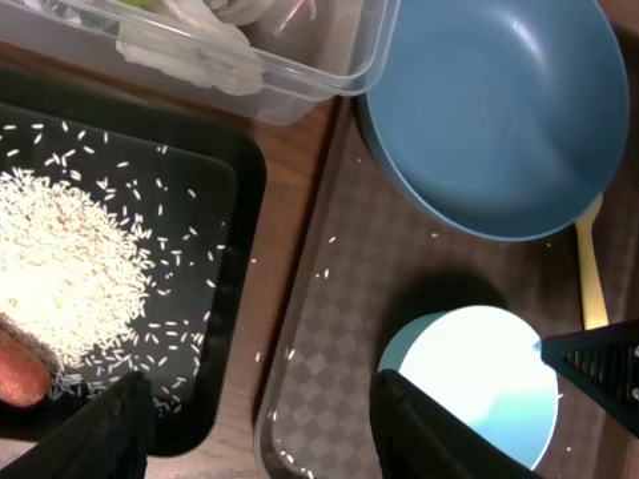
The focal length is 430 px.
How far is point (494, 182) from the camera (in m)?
0.326
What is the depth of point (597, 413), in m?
0.344
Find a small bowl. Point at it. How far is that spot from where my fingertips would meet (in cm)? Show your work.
Where the fingertips would meet: pixel (253, 393), depth ≈ 9.5 cm
Small bowl: pixel (465, 351), depth ≈ 30.5 cm
Forward = object depth - fingertip depth = 30.5 - 9.5 = 21.0 cm
Right of the fingertips ≈ 14.8 cm
Down from the fingertips ≈ 4.5 cm
Distance = √(forward² + right² + down²) = √(21.0² + 14.8² + 4.5²) = 26.1 cm
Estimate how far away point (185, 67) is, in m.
0.237
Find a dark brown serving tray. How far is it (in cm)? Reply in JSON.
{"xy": [409, 268], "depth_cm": 31.3}
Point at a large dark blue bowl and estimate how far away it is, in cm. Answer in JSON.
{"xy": [495, 112], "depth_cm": 33.2}
